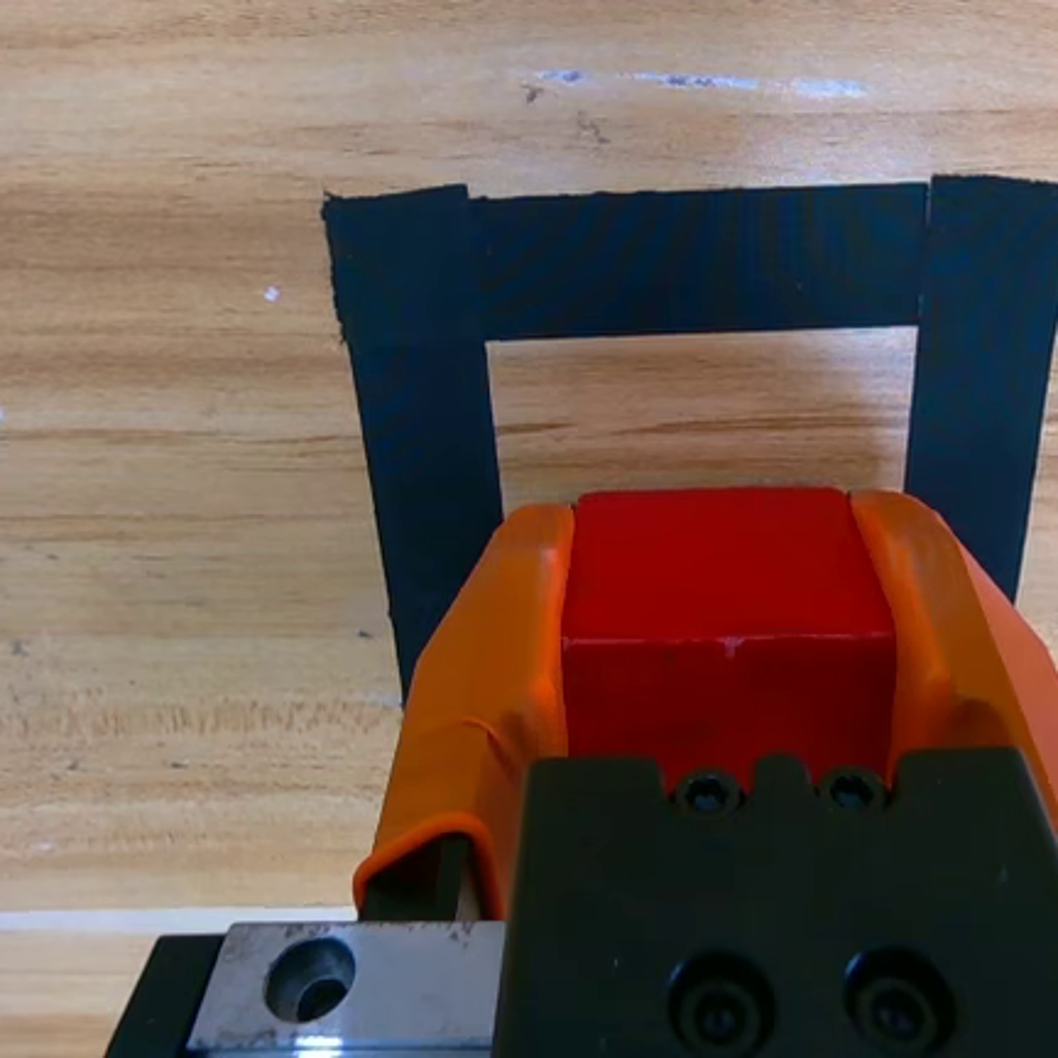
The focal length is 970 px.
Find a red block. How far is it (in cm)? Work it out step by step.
Pixel: (731, 635)
Edges: (565, 642), (893, 631)
Size in pixels = √((893 - 565)² + (642 - 631)²) = 328 px
Real size ≈ 3.8 cm
Depth = focal length · real size / size in pixels = 970 · 3.8 / 328 = 11.2 cm
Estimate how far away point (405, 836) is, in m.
0.084
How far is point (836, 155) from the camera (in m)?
0.129
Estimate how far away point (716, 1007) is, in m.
0.061
